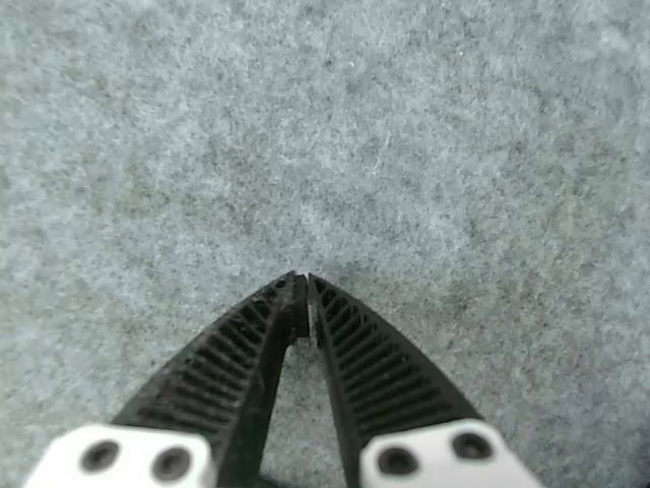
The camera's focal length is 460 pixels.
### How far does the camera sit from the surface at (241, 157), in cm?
I'd estimate 13.1 cm.

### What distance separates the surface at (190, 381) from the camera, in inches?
3.7 in.

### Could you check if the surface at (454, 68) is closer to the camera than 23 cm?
Yes

